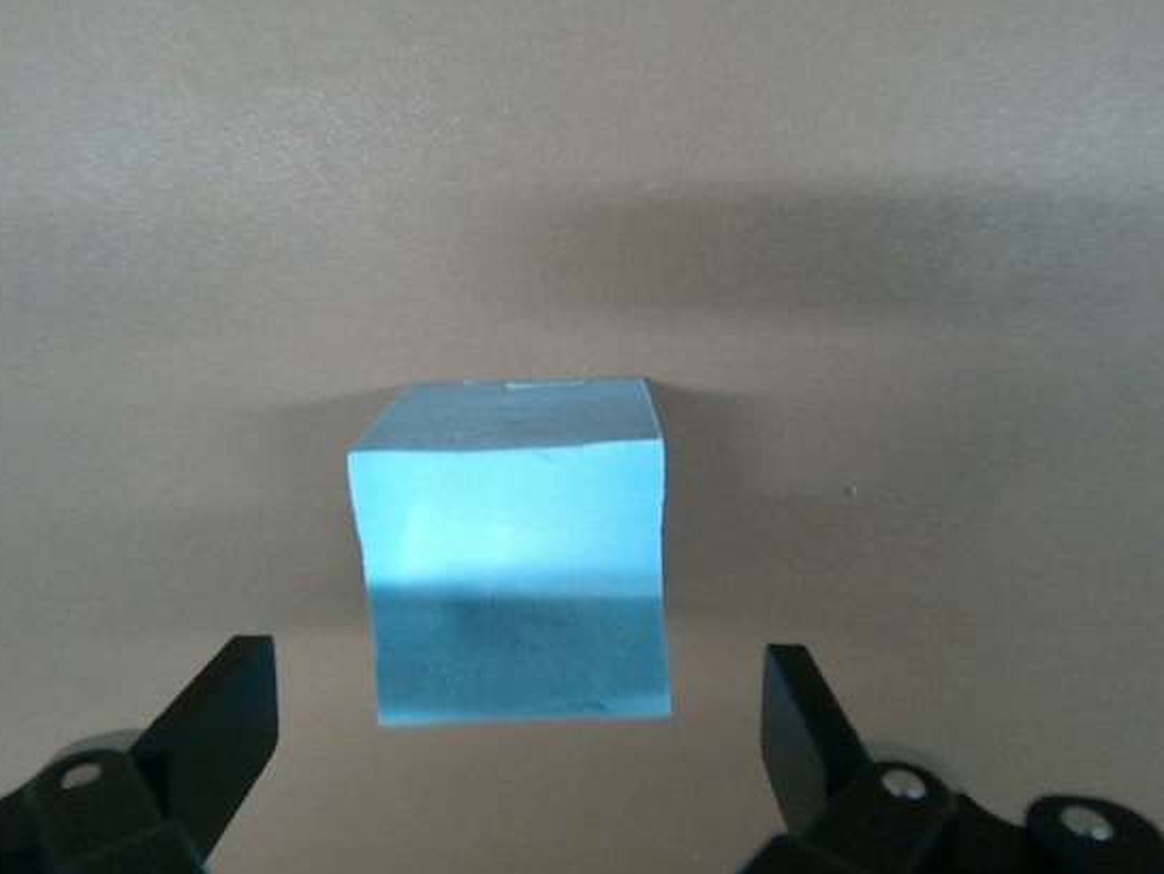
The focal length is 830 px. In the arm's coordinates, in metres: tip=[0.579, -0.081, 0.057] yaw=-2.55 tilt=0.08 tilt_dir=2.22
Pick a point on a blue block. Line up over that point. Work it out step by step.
Blue block: pixel (507, 498)
Going straight down, the gripper lands at: (520, 692)
Error right in the image ~ -0.001 m
Error up in the image ~ 0.042 m
Image right, in the arm's axes = (cos(yaw), sin(yaw)) = (cos(-2.55), sin(-2.55)) = (-0.830, -0.558)
Image up, in the arm's axes = (-sin(yaw), cos(yaw)) = (0.558, -0.830)
Move = error right * image right + error up * image up = -0.001 * (-0.830, -0.558) + 0.042 * (0.558, -0.830) = (0.024, -0.034) m
New position = tip + move = (0.579, -0.081) + (0.024, -0.034) = (0.603, -0.115) m
Distance to move = sqrt(0.024**2 + (-0.034)**2) = 0.042 m
Already lined up (within 0.02 m)? 0.042 >= 0.02, so no
